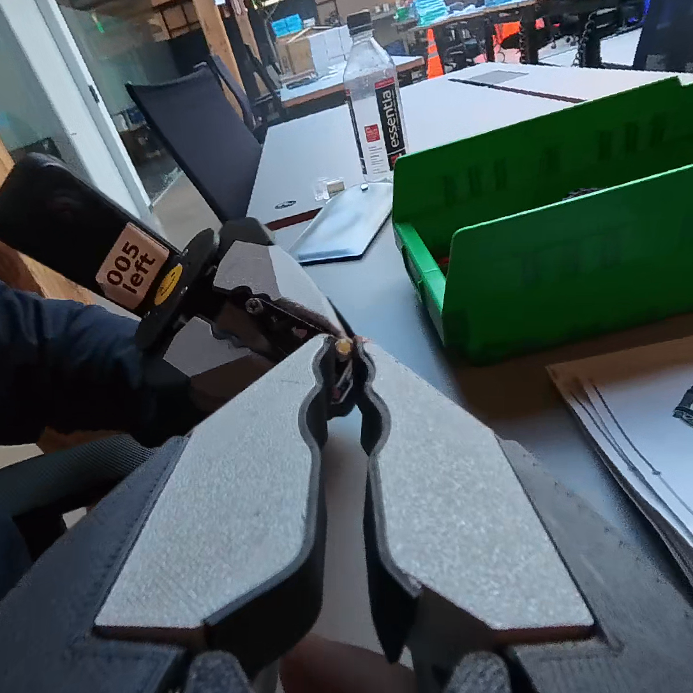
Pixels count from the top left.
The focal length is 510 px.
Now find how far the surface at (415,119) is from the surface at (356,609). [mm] It comes to 1175 millimetres.
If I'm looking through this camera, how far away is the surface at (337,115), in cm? 156.6 centimetres, roughly.
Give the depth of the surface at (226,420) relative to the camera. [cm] 9.9 centimetres or so.
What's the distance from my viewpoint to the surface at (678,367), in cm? Looks like 29.7 centimetres.
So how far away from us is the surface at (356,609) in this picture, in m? Looks like 0.222 metres.
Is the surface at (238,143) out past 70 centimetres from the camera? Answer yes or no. Yes
